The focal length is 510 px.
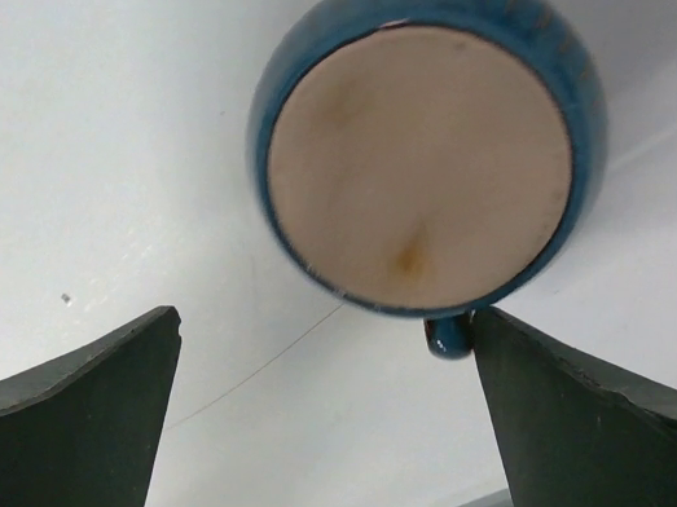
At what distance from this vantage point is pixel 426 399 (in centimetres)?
20.9

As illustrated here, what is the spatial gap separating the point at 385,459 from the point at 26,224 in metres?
0.19

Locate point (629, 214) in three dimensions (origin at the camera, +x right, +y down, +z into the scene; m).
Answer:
(0.093, -0.013, 0.162)

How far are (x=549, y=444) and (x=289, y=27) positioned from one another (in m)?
0.13

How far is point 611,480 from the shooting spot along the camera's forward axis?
7.8cm

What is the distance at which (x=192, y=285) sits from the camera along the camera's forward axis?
0.21m

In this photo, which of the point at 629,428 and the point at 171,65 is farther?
the point at 171,65

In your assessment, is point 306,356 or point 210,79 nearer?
point 210,79

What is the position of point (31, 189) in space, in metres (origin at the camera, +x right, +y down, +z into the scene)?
(-0.123, -0.026, 0.200)

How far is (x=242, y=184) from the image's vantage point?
0.596 feet

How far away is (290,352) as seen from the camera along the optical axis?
212 millimetres

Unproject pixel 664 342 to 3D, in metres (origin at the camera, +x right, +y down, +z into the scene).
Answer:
(0.115, 0.031, 0.179)

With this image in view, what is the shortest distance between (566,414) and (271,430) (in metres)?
0.17

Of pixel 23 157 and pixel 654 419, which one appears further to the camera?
pixel 23 157

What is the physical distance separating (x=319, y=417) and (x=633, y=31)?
18.3cm

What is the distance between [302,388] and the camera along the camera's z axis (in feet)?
0.72

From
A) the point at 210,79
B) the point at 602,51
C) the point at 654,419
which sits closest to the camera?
the point at 654,419

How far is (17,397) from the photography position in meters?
0.08

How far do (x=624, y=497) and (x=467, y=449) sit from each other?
0.15 metres

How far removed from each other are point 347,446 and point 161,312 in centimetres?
13.0

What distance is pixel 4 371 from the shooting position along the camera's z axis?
0.25 meters

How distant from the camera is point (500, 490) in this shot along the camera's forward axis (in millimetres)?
225

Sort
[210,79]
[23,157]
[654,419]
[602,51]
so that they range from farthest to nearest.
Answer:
[23,157] → [210,79] → [602,51] → [654,419]
